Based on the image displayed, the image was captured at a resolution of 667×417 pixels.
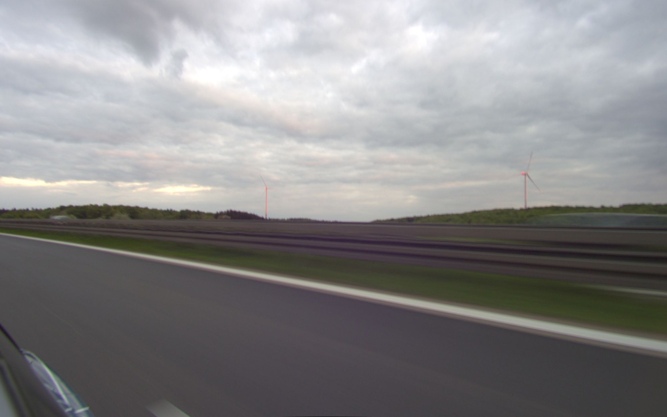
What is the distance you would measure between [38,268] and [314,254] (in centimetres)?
842

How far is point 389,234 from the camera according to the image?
23.0 ft

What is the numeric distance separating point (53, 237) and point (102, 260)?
16070 millimetres

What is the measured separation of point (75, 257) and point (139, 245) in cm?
266

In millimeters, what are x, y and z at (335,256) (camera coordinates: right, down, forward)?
(151, 1041, 7583)

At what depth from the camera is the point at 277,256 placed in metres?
10.5

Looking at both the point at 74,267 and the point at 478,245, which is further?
the point at 74,267

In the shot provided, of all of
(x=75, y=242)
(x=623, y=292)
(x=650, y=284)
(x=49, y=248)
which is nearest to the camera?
(x=650, y=284)

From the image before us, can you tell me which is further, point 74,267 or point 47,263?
point 47,263

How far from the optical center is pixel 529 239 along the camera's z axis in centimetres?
540

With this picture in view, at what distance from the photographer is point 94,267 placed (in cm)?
1000

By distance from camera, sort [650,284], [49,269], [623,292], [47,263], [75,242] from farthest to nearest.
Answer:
[75,242], [47,263], [49,269], [623,292], [650,284]

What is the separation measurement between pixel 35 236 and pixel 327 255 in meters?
27.1

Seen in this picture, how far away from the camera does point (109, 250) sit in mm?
14993

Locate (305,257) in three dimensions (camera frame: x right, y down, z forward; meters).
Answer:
(-0.58, 1.24, 8.87)

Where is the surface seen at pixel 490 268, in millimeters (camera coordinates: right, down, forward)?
(2597, 955, 5563)

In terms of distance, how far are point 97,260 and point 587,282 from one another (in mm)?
13256

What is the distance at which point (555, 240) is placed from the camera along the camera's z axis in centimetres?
516

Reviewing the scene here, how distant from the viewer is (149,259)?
1145 cm

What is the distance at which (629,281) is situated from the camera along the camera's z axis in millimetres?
4442

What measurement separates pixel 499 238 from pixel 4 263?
565 inches

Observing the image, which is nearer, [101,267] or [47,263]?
[101,267]

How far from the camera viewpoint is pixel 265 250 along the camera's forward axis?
30.3 ft
